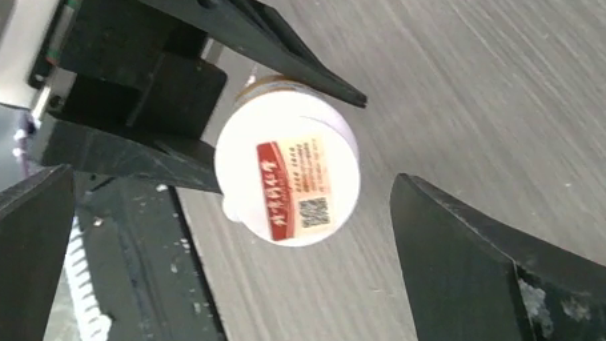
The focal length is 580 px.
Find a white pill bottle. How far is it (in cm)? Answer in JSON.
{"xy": [288, 168], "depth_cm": 18.9}
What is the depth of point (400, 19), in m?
0.424
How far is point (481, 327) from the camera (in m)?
0.094
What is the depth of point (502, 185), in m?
0.356
